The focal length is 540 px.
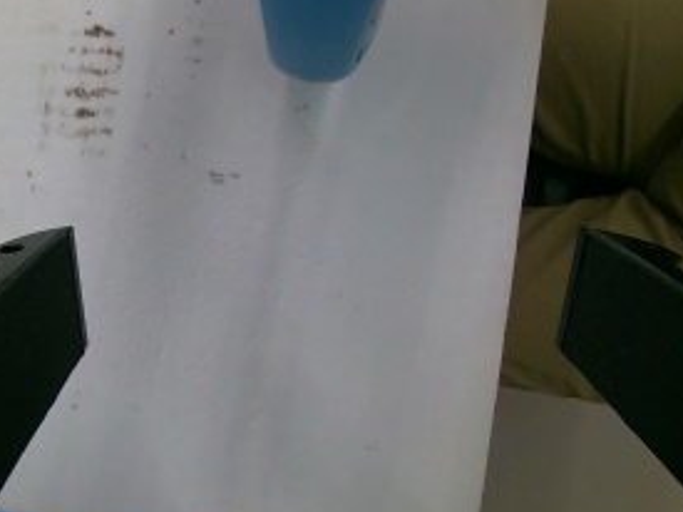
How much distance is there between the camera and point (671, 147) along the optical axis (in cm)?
45.7

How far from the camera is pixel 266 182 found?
0.283m

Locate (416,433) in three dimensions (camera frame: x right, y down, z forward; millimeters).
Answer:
(38, 93, 292)

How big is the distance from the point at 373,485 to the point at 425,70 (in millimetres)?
221

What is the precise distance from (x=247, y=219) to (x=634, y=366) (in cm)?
21.8

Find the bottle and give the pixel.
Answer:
(324, 3)

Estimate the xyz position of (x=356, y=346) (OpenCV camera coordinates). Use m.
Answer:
(0.007, 0.047, 0.289)

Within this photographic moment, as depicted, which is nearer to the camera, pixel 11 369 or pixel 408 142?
pixel 11 369

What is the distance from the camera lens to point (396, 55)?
0.951ft

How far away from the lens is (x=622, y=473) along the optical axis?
945 millimetres

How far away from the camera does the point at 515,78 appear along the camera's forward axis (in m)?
0.297

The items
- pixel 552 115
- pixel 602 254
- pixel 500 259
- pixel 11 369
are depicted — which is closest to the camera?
pixel 11 369

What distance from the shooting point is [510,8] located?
296 millimetres

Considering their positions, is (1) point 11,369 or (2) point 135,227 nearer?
(1) point 11,369

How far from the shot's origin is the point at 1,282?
2.81 inches

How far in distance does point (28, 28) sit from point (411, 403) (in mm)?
289

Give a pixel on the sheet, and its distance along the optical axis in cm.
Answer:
[244,314], 28.3 cm

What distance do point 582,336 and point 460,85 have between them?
0.220 meters

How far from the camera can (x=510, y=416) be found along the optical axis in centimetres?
91.1
